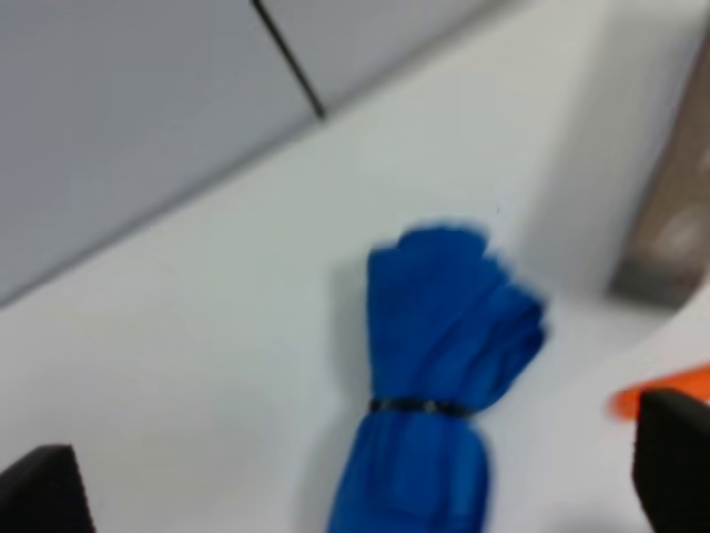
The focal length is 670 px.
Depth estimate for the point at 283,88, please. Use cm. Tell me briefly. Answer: The depth of the point at 283,88 is 36.9 centimetres.
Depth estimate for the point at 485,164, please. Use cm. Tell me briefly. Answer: The depth of the point at 485,164 is 35.7 centimetres.
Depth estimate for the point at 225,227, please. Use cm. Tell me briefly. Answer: The depth of the point at 225,227 is 39.7 centimetres.
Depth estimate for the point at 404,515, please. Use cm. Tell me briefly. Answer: The depth of the point at 404,515 is 27.3 centimetres.
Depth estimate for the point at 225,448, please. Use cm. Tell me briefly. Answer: The depth of the point at 225,448 is 36.1 centimetres.
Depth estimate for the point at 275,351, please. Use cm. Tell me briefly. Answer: The depth of the point at 275,351 is 36.7 centimetres.
